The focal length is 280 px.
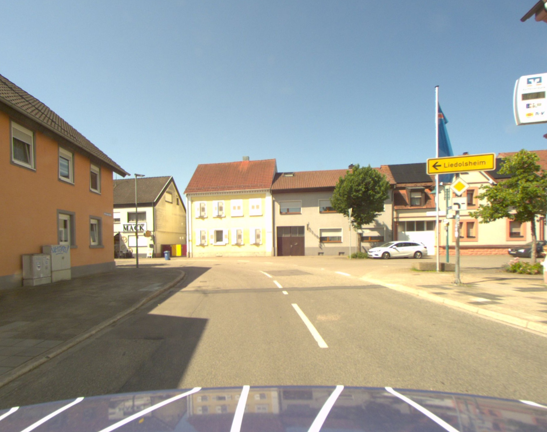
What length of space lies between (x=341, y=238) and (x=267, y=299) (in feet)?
72.3

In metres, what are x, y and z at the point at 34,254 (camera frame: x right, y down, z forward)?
(-8.75, 1.37, 9.22)

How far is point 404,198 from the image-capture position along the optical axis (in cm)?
2927

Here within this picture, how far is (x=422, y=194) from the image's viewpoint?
2889 centimetres

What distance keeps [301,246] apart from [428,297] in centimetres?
2157

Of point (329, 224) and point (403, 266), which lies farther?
point (329, 224)

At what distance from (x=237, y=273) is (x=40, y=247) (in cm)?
922

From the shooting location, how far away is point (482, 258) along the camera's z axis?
80.8 feet

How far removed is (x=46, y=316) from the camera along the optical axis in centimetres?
562

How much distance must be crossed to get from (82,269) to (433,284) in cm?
1470

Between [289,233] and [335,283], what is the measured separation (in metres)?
18.4

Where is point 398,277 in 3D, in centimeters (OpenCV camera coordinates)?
(544, 276, 1258)

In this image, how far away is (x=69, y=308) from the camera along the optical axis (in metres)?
6.26

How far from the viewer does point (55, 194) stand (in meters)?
10.6

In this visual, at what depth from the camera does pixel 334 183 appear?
29.7 metres

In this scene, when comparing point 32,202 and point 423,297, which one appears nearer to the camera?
point 423,297

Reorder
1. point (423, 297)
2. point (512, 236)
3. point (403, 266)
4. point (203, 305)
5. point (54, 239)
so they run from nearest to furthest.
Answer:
point (203, 305), point (423, 297), point (54, 239), point (403, 266), point (512, 236)

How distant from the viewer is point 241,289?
10.1m

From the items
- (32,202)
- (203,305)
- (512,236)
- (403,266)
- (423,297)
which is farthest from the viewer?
(512,236)

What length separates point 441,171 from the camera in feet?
30.5

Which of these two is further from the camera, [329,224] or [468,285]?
[329,224]

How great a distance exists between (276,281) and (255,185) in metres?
21.0

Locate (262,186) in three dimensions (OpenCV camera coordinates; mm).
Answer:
(-1312, -3070, 30357)
